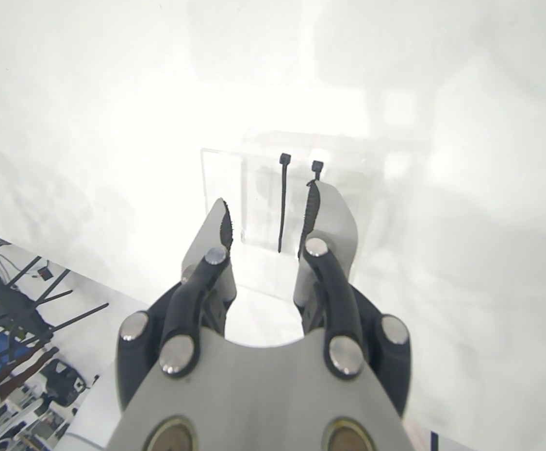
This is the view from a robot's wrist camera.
Is the spot at pixel (488, 138) at less than 50mm from the camera? (Y/N)
N
For this image, determine the depth of the spot at pixel (424, 352). (Unit: millimeters)
around 181mm
Work out whether the spot at pixel (20, 110) or the spot at pixel (280, 87) is the more distant one.
the spot at pixel (20, 110)
In this picture, how far from the camera is the spot at pixel (523, 232)? (Unit: millimeters)
around 120mm
From the spot at pixel (488, 138), how far is the spot at pixel (354, 122)? (Unit: millimeters)
around 63mm
I want to know how far the spot at pixel (436, 246) is from the camera. (Unit: millimeters)
around 139mm
Please report the distance between the lens and the spot at pixel (354, 122). (Unit: millimeters)
around 121mm
